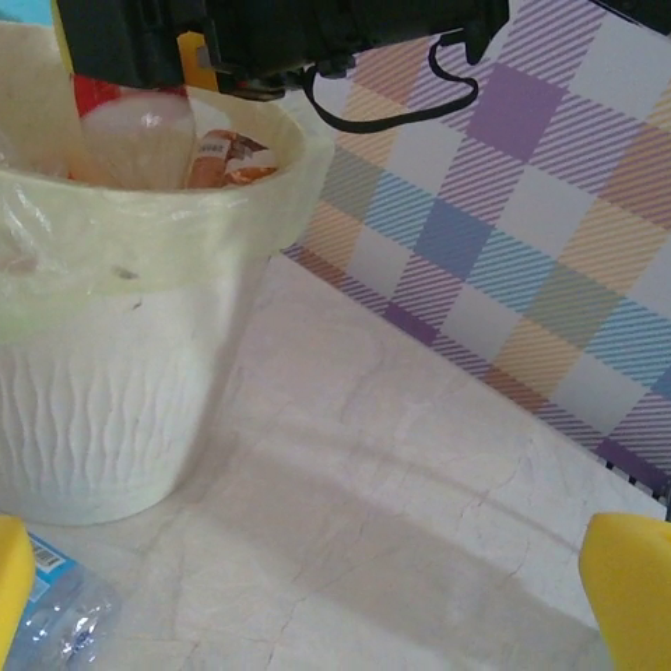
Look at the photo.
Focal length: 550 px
[request] Which half of the picture (left or right) would you mask so that the part of the bin near <77, 362> stays visible?
[reply] right
[request] If the bin near <77, 362> were pushed directly toward the centre of the photo, which way would it move in the image, left or right?
[reply] right
